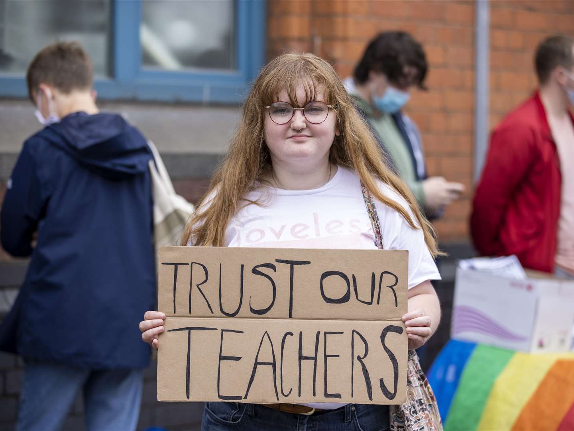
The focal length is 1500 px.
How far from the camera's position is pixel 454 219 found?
9922mm

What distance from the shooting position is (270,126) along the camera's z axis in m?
4.15

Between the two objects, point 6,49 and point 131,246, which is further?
point 6,49

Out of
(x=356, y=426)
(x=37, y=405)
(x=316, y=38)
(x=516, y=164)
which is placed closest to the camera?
(x=356, y=426)

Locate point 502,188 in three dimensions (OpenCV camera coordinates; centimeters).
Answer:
(109, -14, 762)

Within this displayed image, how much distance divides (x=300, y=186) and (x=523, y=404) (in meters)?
2.27

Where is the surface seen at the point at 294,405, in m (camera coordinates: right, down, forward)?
(0.02, 0.52, 4.11)

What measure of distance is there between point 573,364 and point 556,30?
470 centimetres

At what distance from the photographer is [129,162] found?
5989mm

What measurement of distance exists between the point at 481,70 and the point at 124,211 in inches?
164

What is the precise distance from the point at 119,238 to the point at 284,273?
2185 mm

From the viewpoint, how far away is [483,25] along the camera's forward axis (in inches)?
375

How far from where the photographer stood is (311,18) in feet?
29.7

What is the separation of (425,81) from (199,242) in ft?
17.4

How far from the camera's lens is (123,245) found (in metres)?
6.01

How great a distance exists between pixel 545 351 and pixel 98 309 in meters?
2.01

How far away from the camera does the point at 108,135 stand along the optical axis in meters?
5.91

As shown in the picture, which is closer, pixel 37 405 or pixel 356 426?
pixel 356 426

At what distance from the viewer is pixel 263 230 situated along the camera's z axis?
13.7ft

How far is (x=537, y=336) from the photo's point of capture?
6.48 meters

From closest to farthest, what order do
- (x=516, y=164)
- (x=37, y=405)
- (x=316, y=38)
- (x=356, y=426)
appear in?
(x=356, y=426)
(x=37, y=405)
(x=516, y=164)
(x=316, y=38)

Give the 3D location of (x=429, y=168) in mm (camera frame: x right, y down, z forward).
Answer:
(920, -304, 9657)

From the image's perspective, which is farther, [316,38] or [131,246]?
[316,38]
